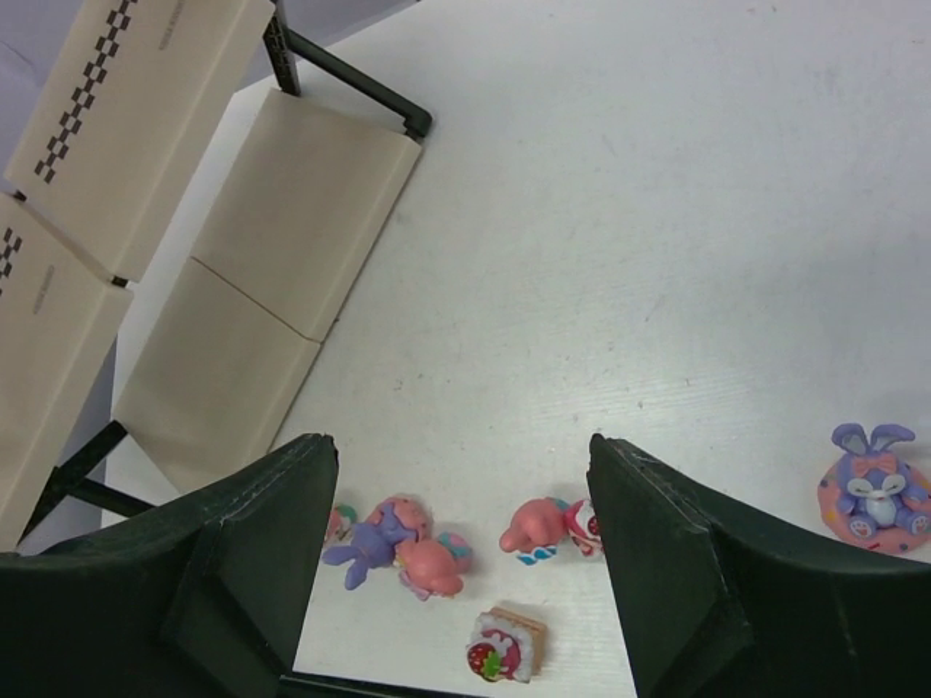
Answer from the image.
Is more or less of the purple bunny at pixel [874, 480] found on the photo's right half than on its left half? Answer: More.
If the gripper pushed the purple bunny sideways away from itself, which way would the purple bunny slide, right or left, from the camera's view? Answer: Right.
